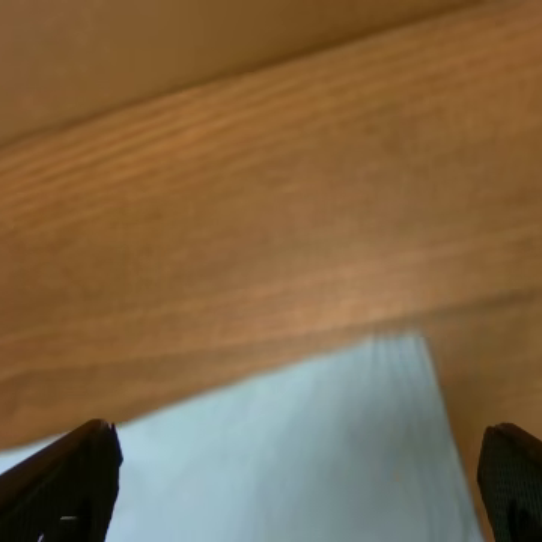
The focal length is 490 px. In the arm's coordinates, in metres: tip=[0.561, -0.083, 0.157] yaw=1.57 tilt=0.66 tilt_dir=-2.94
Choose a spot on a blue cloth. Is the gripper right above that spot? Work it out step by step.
Blue cloth: pixel (300, 456)
Where the gripper would land: (346, 403)
Offset right in the picture ~ -0.023 m
Offset up in the picture ~ -0.027 m
Picture right, in the arm's axes = (cos(yaw), sin(yaw)) = (cos(1.57), sin(1.57)) = (0.001, 1.000)
Picture up, in the arm's axes = (-sin(yaw), cos(yaw)) = (-1.000, 0.001)
Move = offset right * picture right + offset up * picture up = -0.023 * (0.001, 1.000) + (-0.027) * (-1.000, 0.001) = (0.027, -0.023) m
Goal = tip + move = (0.561, -0.083) + (0.027, -0.023) = (0.588, -0.106) m
Length of the move = sqrt(0.027**2 + (-0.023)**2) = 0.035 m
Lined up (within 0.02 m)? 0.035 >= 0.02, so no
